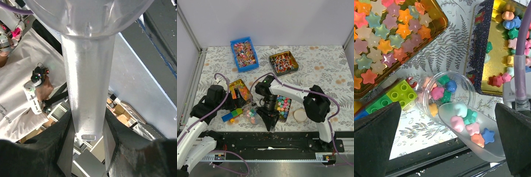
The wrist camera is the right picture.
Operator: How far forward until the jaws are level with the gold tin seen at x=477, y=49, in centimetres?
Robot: 15.5 cm
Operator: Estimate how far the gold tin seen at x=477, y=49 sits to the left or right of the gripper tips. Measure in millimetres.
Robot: right by 52 mm
